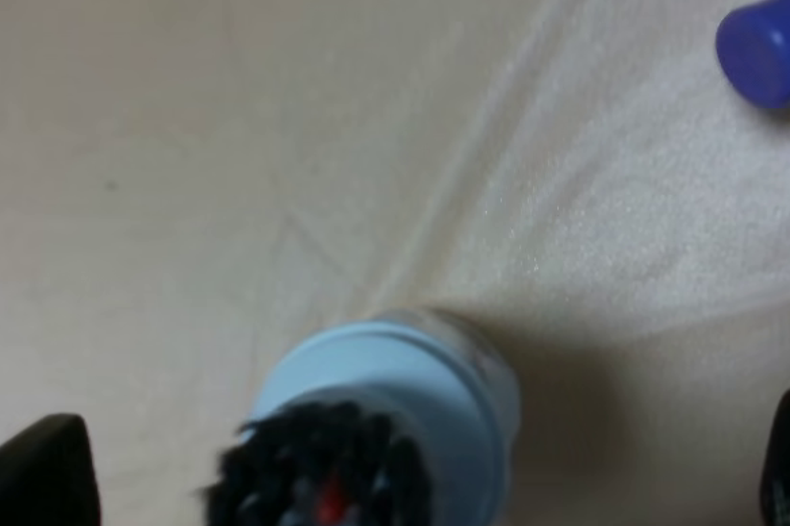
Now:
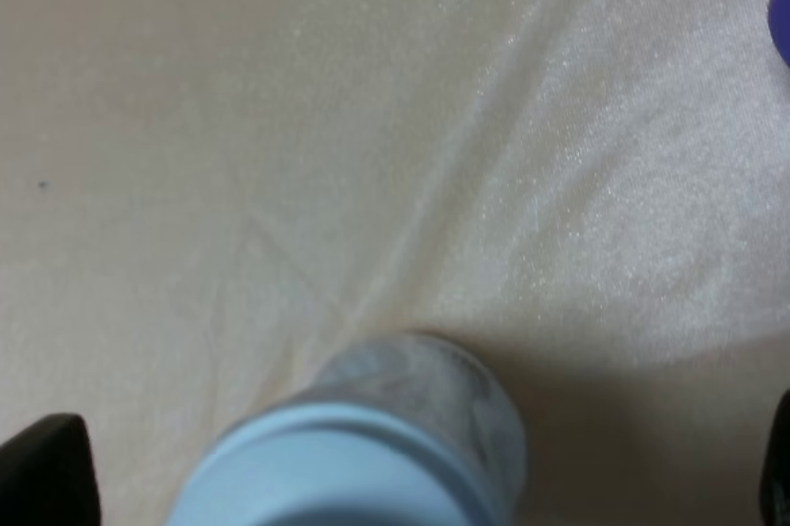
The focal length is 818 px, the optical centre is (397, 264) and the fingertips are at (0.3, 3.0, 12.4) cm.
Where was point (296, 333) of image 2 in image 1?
[326, 311]
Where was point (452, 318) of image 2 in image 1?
[459, 299]
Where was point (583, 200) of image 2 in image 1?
[570, 200]
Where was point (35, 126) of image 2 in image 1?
[101, 133]
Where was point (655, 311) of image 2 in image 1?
[631, 293]
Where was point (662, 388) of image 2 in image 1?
[636, 359]
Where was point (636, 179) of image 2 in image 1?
[615, 182]
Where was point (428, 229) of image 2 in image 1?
[438, 223]
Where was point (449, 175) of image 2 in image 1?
[457, 178]
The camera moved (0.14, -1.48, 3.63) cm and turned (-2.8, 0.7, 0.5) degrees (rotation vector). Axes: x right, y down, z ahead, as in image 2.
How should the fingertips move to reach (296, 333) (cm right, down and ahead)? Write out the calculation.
Same point in image 1: (326, 311)
Lens distortion: small
Corrected for the turn = (326, 311) rotated by (2.8, -0.7, -0.5) degrees = (316, 272)
Shift in y = 272 - 333 = -61 px
Pixels from centre = 272 - 264 = 8 px
Depth = (focal length · move down - pixels from centre · move ahead) / shift = (818 · (-1.48) - 8 · 3.63) / (-61) = (-1210.64 - 29.04) / (-61) = -1239.68 / (-61) = 20.3 cm
Right of the camera = (x - centre x) · depth / focal length = (296 - 397) · 20.3 / 818 = -2.5 cm
Down from the camera = (y - centre y) · depth / focal length = (333 - 264) · 20.3 / 818 = 1.7 cm
Offset = (right, down, depth) - fingertips = (-2.5, 1.7, 20.3) - (0.3, 3.0, 12.4) = (-2.8, -1.3, 7.9) cm
If I closed now, would that point be between the fingertips? no
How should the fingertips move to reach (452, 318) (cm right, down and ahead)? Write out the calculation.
Same point in image 1: (459, 299)
Lens distortion: small
Corrected for the turn = (459, 299) rotated by (2.8, -0.7, -0.5) degrees = (449, 258)
Shift in y = 258 - 318 = -60 px
Pixels from centre = 258 - 264 = -6 px
Depth = (focal length · move down - pixels from centre · move ahead) / shift = (818 · (-1.48) - (-6) · 3.63) / (-60) = (-1210.64 - (-21.78)) / (-60) = -1188.86 / (-60) = 19.8 cm
Right of the camera = (x - centre x) · depth / focal length = (452 - 397) · 19.8 / 818 = 1.3 cm
Down from the camera = (y - centre y) · depth / focal length = (318 - 264) · 19.8 / 818 = 1.3 cm
Offset = (right, down, depth) - fingertips = (1.3, 1.3, 19.8) - (0.3, 3.0, 12.4) = (1.0, -1.7, 7.4) cm
If I closed now, would that point be between the fingertips? no
